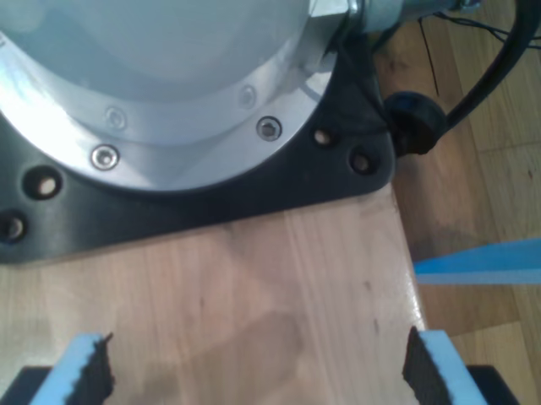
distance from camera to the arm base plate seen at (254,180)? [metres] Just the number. 0.166
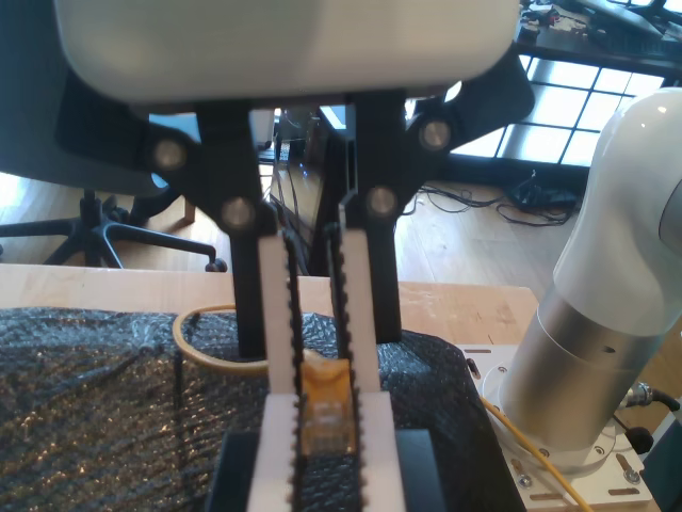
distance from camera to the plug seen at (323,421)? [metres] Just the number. 0.122
